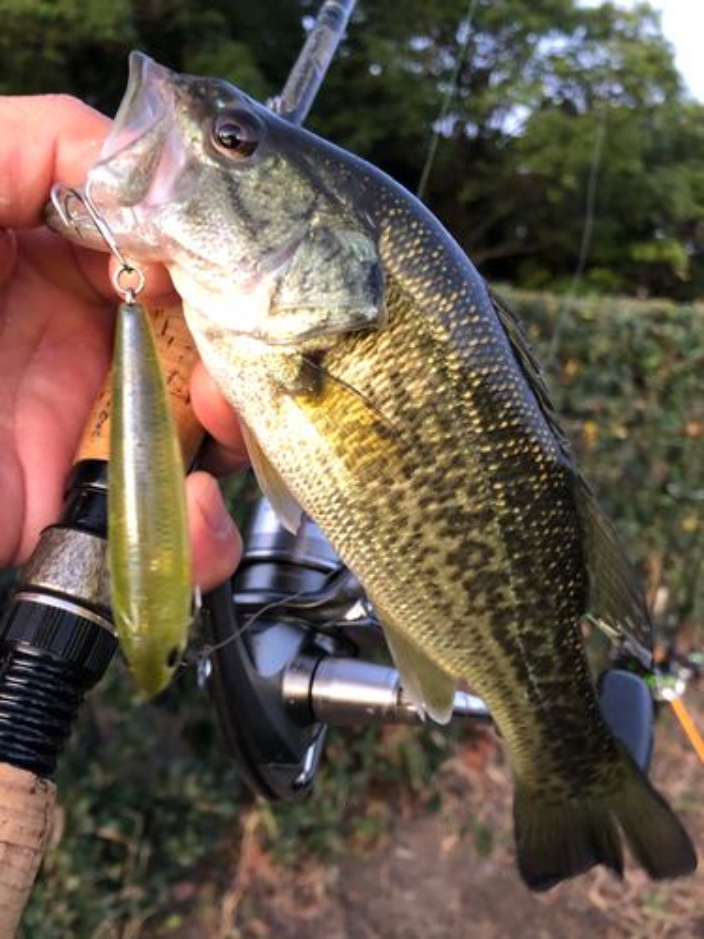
width of the pencil bait lure at pixel <143, 489>?
1.5 cm
Tell me the actual length of the pencil bait lure at pixel <143, 489>.
Options: 10.0 cm | 21.1 cm
10.0 cm
Give me the depth of the pencil bait lure at pixel <143, 489>.
Options: 3.2 cm | 5.5 cm | 9.5 cm | 16.3 cm
16.3 cm
